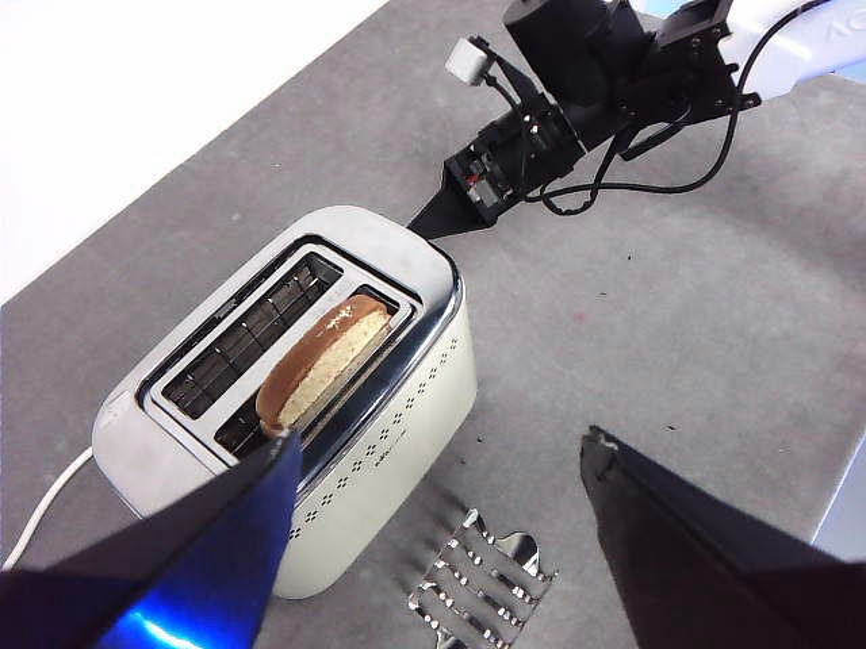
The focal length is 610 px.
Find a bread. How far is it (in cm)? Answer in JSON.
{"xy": [320, 357], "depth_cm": 34.7}
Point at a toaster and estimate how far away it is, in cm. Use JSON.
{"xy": [179, 419], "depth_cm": 38.5}
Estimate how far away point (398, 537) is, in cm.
50.7
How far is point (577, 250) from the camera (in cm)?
64.3
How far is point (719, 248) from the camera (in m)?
0.622
